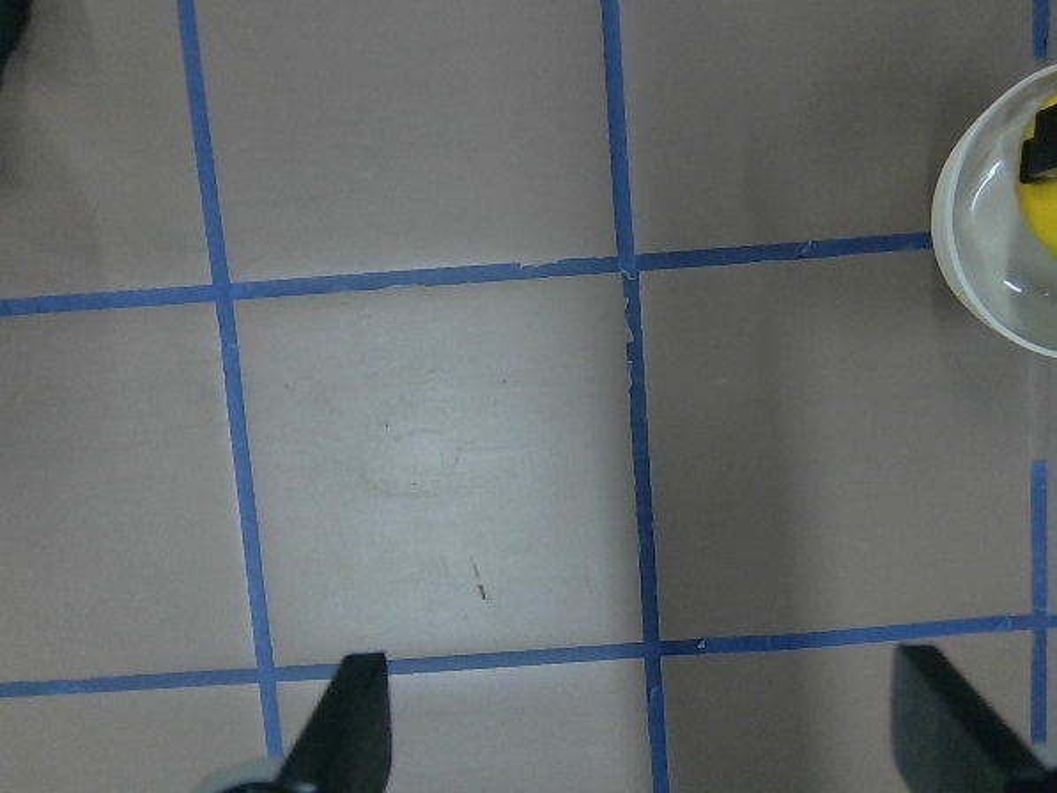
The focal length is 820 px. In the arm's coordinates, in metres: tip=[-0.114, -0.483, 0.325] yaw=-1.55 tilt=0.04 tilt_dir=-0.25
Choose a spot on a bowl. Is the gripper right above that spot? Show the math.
Bowl: at (992, 289)
Spot straight below the gripper: (591, 424)
Gap right in the image ≈ 0.236 m
Gap up in the image ≈ 0.076 m
Image right, in the arm's axes = (cos(yaw), sin(yaw)) = (cos(-1.55), sin(-1.55)) = (0.021, -1.000)
Image up, in the arm's axes = (-sin(yaw), cos(yaw)) = (1.000, 0.021)
Move = gap right · image right + gap up · image up = 0.236 · (0.021, -1.000) + 0.076 · (1.000, 0.021) = (0.081, -0.234) m
Goal = tip + move = (-0.114, -0.483) + (0.081, -0.234) = (-0.033, -0.717) m
Distance to move = √(0.081² + (-0.234)²) = 0.248 m
Lined up (within 0.02 m)? 0.248 ≥ 0.02, so no
